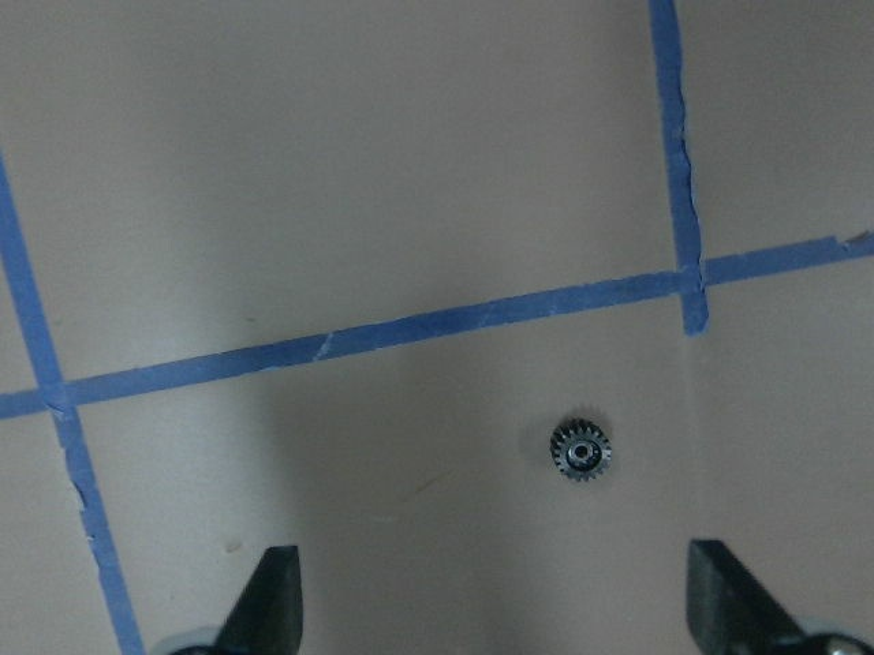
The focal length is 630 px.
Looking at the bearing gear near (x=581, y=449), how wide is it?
~22 mm.

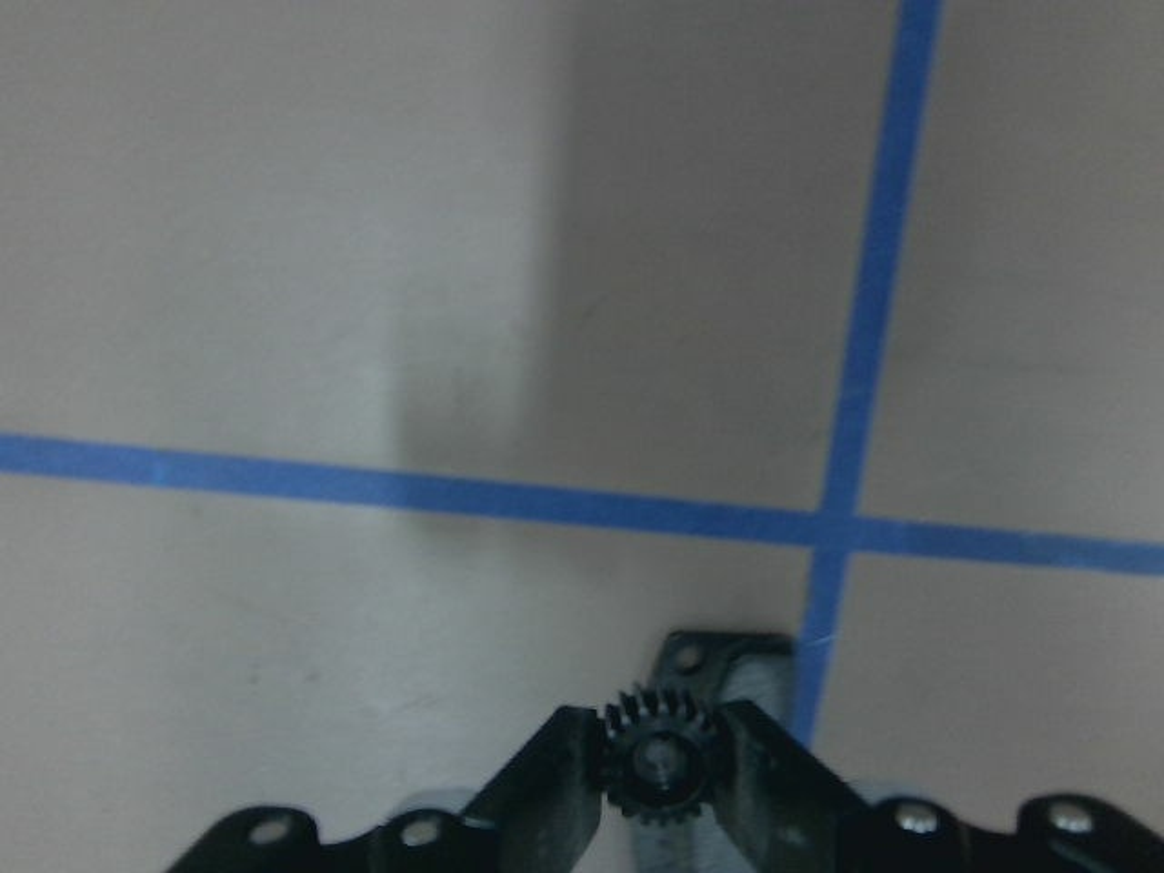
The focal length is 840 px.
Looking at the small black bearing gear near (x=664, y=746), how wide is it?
~19 mm.

